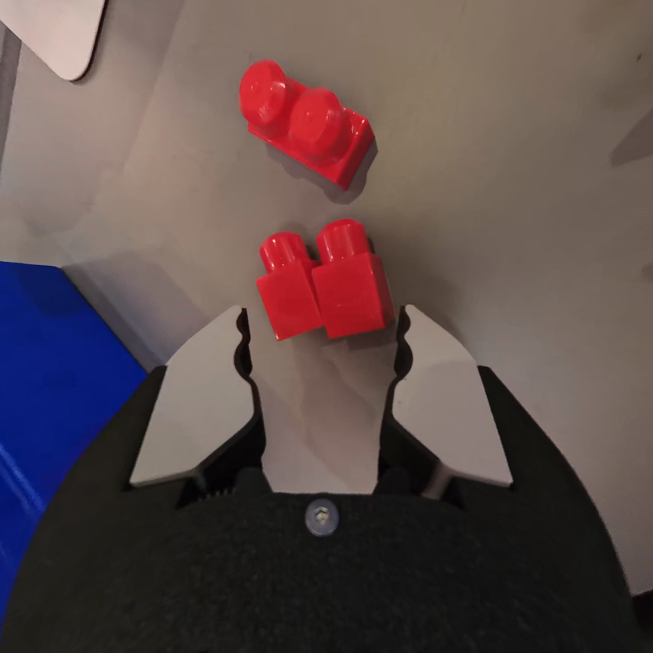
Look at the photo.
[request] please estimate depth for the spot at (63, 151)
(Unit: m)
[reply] About 0.242 m.
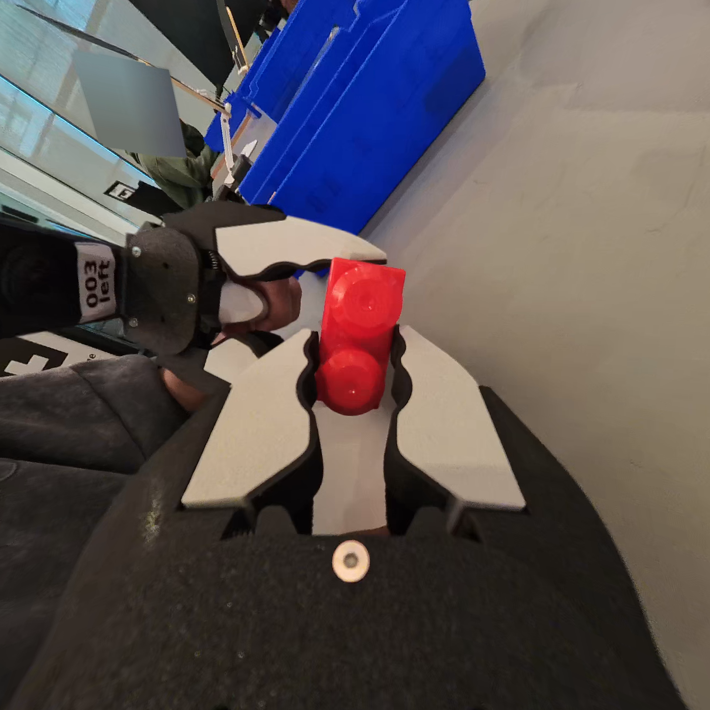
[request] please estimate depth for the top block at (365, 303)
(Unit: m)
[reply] About 0.107 m.
